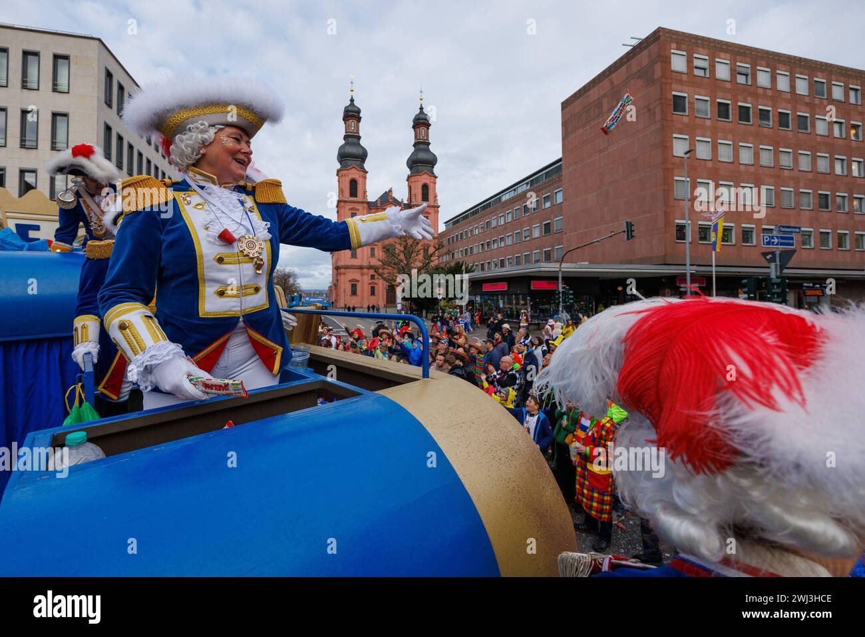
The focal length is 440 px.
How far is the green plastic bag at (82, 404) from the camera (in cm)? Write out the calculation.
Edge pixels: (79, 382), (79, 423)
True span ~ 15.7 cm
Span in pixels = 423 - 382 = 41 px
Distance from the camera = focal length * true span / span in pixels = 440 * 15.7 / 41 = 168.5 cm
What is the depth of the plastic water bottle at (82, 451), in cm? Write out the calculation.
Edge pixels: (60, 462), (104, 452)
True span ~ 13.1 cm
Span in pixels = sqrt((104 - 60)**2 + (462 - 452)**2) = 45 px
Distance from the camera = focal length * true span / span in pixels = 440 * 13.1 / 45 = 128.1 cm
